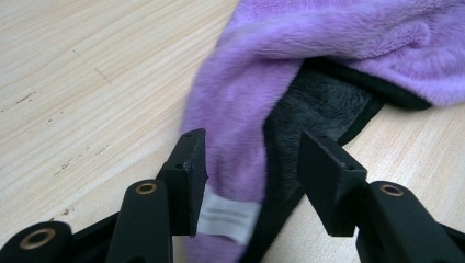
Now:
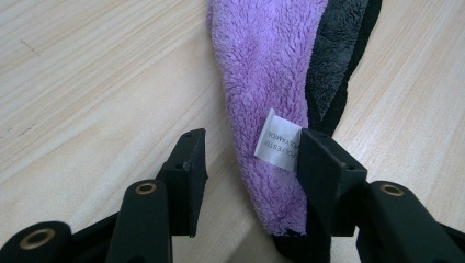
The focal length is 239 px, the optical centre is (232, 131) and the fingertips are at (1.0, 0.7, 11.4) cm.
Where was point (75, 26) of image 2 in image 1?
[140, 58]
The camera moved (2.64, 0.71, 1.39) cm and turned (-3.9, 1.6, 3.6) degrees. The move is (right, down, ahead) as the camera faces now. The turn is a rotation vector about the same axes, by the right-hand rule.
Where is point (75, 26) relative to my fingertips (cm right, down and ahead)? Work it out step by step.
Match in image 1: (140, 58)
Lens distortion: small
Corrected for the turn = (140, 58) rotated by (3.9, -1.6, -3.6) degrees = (125, 45)
Disparity in x = 125 - 75 = 50 px
Pixels from centre = 125 - 232 = -107 px
Depth = (focal length * move right - pixels from centre * move ahead) / disparity = (239 * 2.64 - (-107) * 1.39) / 50 = (630.96 - (-148.73)) / 50 = 779.69 / 50 = 15.6 cm
Right of the camera ≈ -10.4 cm
Down from the camera ≈ -6.9 cm
Offset = (right, down, depth) - fingertips = (-10.4, -6.9, 15.6) - (1.0, 0.7, 11.4) = (-11.4, -7.6, 4.2) cm
Would the fingertips close on that exact spot? no
